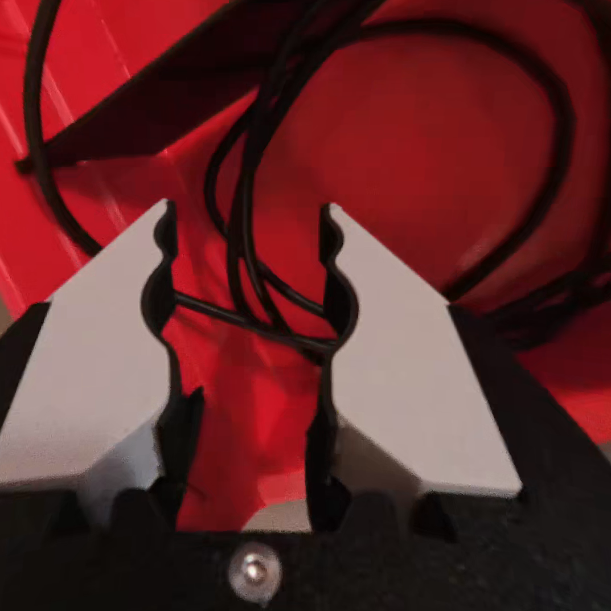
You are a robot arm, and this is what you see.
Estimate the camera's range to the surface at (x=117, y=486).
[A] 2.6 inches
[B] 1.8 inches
[A]
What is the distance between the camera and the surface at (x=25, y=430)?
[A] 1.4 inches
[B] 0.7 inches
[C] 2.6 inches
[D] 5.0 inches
[C]
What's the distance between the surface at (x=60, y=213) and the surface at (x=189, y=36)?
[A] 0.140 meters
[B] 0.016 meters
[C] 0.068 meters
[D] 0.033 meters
[C]
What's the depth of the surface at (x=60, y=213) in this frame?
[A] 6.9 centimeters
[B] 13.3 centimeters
[B]
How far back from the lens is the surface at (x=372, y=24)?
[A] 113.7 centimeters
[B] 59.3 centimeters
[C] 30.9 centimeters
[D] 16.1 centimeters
[D]
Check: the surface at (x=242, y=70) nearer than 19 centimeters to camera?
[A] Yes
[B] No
[A]
